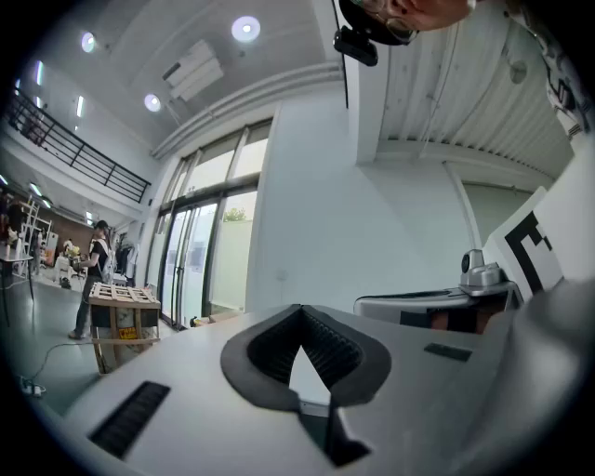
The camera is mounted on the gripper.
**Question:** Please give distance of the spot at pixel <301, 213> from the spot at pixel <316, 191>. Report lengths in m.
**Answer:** Roughly 0.28 metres.

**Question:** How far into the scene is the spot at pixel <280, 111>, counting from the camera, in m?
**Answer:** Roughly 2.17 metres.

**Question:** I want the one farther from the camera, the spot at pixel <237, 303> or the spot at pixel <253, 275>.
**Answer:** The spot at pixel <237, 303>.

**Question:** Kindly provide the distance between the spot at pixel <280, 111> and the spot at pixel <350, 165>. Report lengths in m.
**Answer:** Roughly 2.05 metres.

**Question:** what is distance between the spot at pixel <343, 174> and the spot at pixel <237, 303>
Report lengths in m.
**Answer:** Roughly 2.01 metres.

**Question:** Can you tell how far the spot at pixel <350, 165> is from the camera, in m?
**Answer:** Roughly 1.39 metres.

